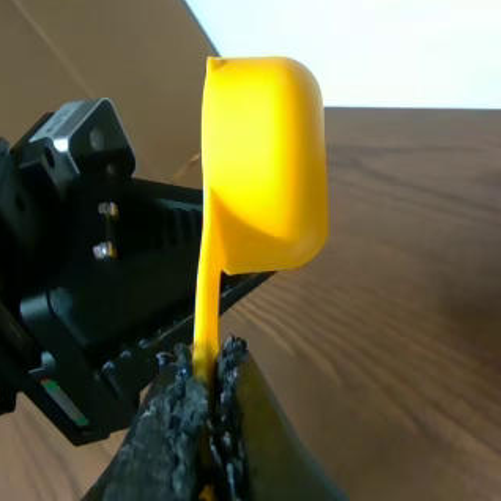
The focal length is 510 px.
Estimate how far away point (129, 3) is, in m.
0.781
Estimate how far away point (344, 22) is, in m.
0.618
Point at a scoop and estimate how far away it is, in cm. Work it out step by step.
Position in the image: (263, 114)
Edge pixels: (204, 219), (327, 224)
Size in pixels = sqrt((327 - 204)**2 + (224 - 219)**2) = 123 px
True size ~ 3.1 cm
Distance from the camera = focal length * true size / size in pixels = 510 * 3.1 / 123 = 12.9 cm
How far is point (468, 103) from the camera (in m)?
0.572
